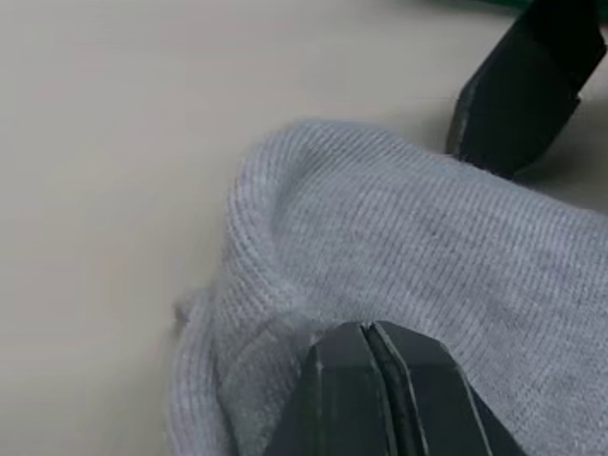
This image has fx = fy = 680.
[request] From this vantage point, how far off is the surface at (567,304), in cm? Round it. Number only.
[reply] 12
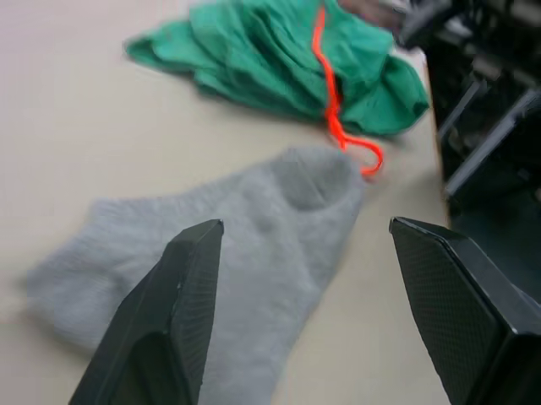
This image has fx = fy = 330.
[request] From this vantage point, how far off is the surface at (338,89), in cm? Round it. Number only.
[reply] 32
